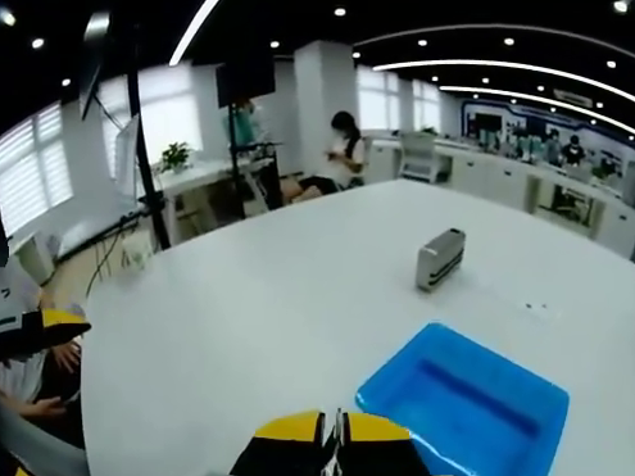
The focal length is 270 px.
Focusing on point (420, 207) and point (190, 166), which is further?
point (190, 166)

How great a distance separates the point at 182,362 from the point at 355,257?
0.337 metres

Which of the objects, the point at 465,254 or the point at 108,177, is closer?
the point at 465,254

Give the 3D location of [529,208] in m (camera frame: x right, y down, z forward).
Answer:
(2.139, -0.401, 2.155)

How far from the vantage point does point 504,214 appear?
69.2cm

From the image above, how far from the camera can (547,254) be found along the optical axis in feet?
1.495

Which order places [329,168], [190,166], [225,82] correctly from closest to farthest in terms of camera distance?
[225,82] → [329,168] → [190,166]

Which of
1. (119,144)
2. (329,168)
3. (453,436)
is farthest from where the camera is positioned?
(329,168)

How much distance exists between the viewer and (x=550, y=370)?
8.01 inches

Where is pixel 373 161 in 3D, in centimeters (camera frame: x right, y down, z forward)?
(67.0, -95.2, 317.0)

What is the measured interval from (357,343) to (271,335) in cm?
10.7

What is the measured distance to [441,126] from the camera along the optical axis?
618.2 centimetres

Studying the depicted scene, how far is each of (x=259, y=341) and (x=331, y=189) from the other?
2016mm

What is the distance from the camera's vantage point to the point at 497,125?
165.83 inches

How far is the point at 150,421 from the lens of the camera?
196 mm

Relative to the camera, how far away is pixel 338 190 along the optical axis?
2263mm

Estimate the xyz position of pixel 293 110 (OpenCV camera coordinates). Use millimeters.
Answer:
(-461, -2363, 4618)

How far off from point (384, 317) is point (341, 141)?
7.110 feet

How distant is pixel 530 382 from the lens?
6.29 inches

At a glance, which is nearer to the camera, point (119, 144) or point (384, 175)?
point (119, 144)

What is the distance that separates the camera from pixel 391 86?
17.769 feet

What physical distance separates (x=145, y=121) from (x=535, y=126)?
259.14 inches

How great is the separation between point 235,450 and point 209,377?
0.099 metres
